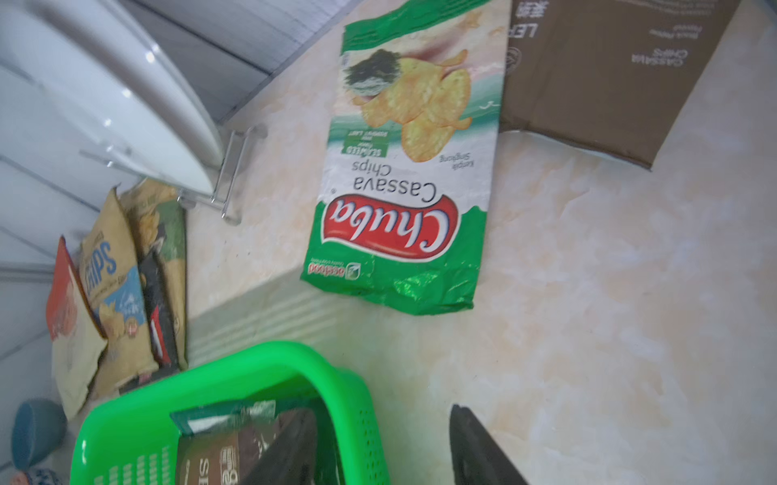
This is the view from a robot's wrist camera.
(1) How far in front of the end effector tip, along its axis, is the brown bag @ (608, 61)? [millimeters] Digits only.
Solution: 162
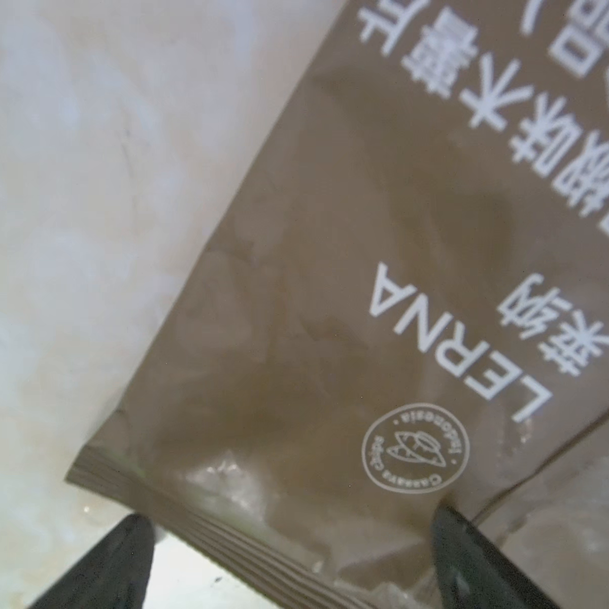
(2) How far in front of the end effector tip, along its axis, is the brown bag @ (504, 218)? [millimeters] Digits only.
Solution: 11
